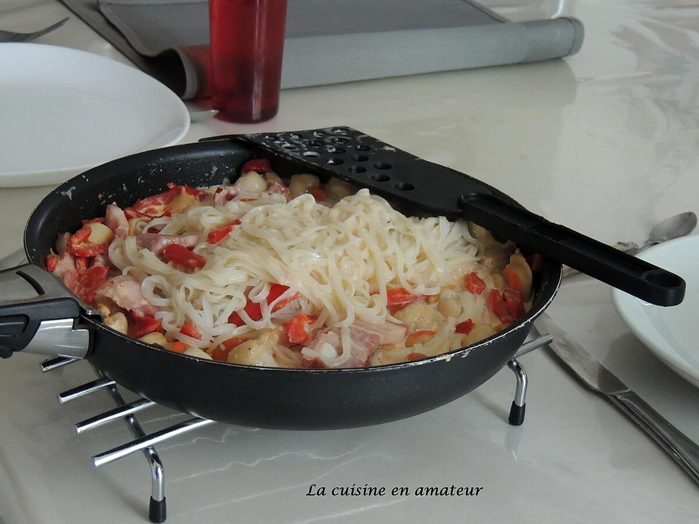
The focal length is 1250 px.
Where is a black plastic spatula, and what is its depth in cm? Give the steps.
Position in the image: (466, 203)
Opposite edges: (235, 137), (682, 294)
Size in the image = sqrt((682 - 235)^2 + (294 - 137)^2) = 474 px
Physical size: about 26.1 cm
Depth = focal length * physical size / size in the image = 1250 * 26.1 / 474 = 68.8 cm
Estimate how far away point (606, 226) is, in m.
0.881
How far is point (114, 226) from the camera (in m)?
0.685
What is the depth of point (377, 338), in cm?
62.2
